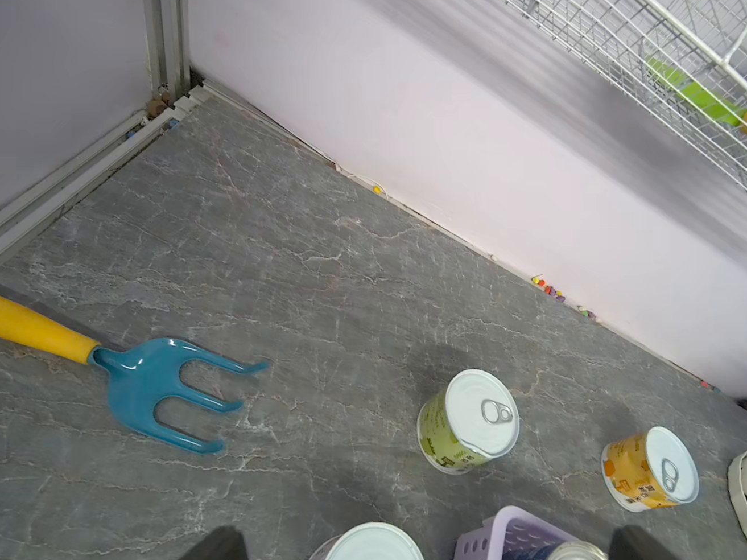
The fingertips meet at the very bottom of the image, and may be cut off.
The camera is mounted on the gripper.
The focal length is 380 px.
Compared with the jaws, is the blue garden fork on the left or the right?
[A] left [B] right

A

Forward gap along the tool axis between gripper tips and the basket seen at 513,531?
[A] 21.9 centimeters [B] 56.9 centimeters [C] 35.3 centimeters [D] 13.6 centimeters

D

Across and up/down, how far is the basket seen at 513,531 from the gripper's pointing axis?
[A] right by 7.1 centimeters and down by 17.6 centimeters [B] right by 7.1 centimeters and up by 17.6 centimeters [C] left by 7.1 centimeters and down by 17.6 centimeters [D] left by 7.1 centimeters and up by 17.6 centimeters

A

